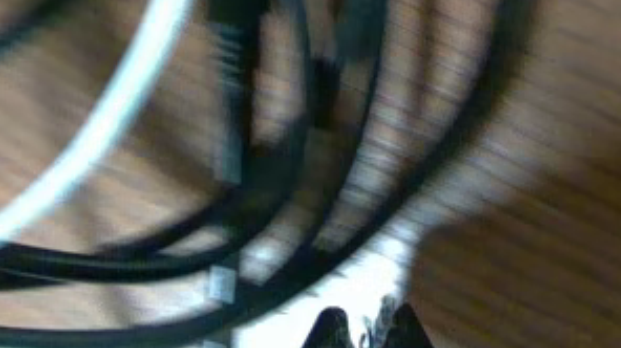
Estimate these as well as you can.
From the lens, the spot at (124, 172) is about 0.130 metres away.
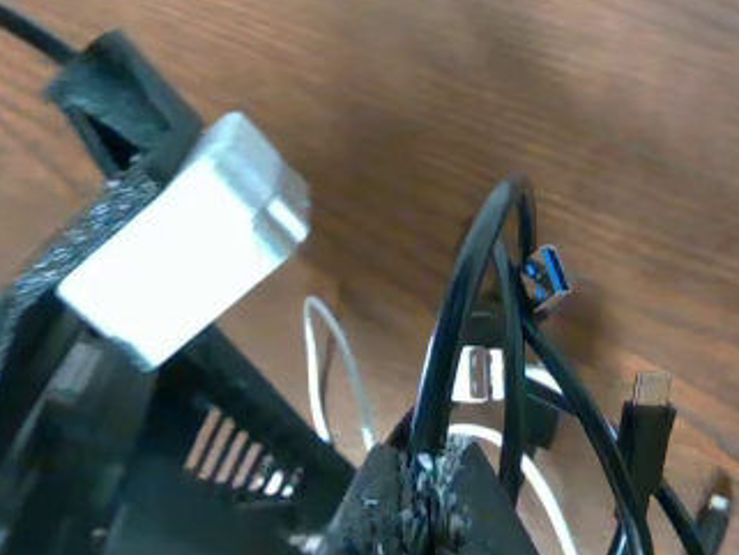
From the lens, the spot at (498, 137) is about 0.364 metres away.
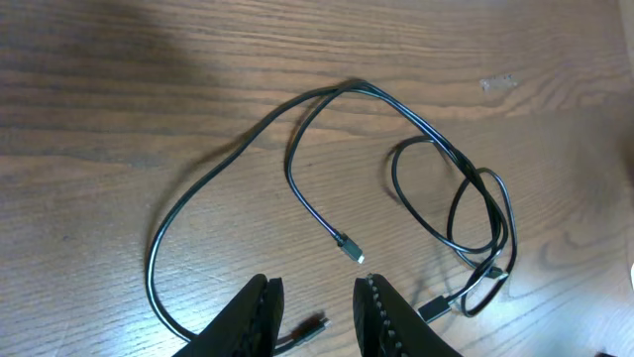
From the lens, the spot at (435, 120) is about 0.347 metres away.
